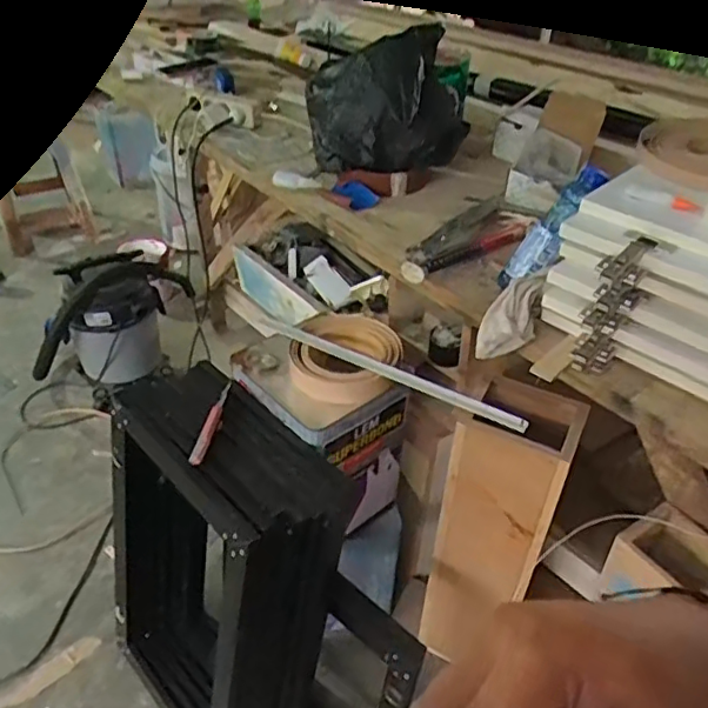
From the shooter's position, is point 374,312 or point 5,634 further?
point 5,634

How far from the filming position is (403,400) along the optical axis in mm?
1060

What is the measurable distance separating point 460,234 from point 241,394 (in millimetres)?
441

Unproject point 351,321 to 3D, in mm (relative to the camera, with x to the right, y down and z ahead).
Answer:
(-5, -55, 1122)

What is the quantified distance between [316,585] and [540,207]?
739mm

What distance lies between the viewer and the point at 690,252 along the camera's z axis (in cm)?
76.3

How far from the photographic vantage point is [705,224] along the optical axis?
0.745 meters

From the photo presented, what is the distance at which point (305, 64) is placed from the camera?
79.40 inches

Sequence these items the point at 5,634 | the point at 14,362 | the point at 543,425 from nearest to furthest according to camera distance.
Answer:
the point at 543,425
the point at 5,634
the point at 14,362

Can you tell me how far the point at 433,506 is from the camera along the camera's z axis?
4.669 feet

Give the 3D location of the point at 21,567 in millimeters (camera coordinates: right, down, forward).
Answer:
(-788, 506, 1554)

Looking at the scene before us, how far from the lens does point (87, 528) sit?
160.6 centimetres

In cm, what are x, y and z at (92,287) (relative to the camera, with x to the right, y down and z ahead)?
(-71.6, -18.2, 179.1)

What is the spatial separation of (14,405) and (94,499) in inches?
22.42

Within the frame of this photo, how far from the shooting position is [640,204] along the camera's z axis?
0.824 meters

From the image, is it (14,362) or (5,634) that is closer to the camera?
(5,634)

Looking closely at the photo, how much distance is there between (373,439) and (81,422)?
1236mm

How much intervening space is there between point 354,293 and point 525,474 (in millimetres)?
469

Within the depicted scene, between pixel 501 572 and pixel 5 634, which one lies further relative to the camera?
pixel 5 634

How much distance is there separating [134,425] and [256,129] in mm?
871

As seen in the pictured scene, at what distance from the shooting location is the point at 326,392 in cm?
106.2

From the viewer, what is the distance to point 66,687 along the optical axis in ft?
4.494

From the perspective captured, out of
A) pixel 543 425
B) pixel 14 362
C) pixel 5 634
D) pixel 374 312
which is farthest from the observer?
pixel 14 362
